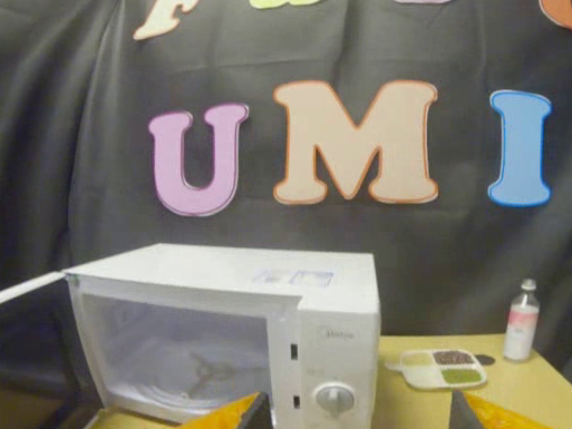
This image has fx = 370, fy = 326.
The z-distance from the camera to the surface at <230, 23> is 0.816 meters.
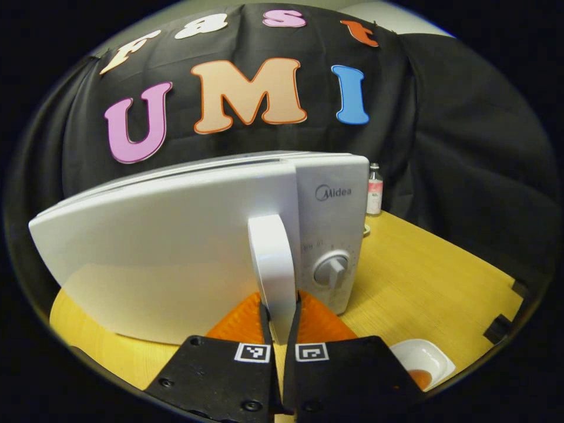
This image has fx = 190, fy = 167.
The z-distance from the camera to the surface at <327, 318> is 0.094 meters.
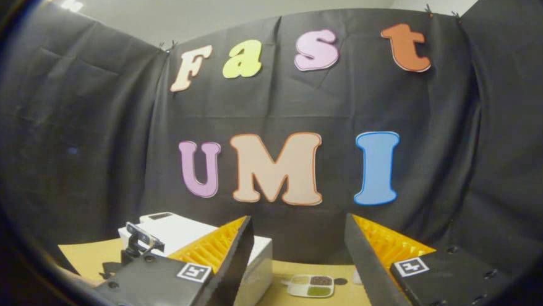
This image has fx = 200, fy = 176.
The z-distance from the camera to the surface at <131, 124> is 0.950 meters.
